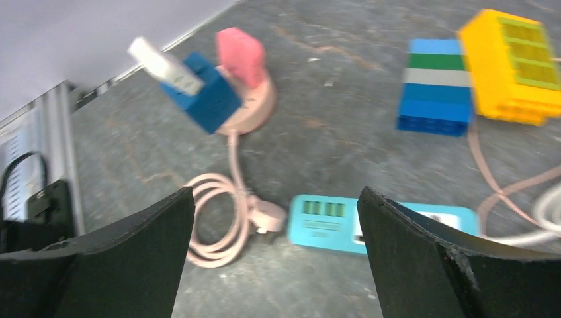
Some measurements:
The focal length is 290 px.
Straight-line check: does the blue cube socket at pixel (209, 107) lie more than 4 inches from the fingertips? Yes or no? Yes.
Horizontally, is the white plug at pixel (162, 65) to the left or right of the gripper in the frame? Left.
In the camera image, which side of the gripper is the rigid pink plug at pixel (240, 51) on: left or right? Left.
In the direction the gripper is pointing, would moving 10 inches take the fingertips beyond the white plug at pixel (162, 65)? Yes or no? Yes.
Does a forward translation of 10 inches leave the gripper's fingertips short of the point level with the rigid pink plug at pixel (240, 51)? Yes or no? No.
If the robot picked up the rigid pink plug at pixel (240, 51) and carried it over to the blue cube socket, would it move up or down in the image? Down.
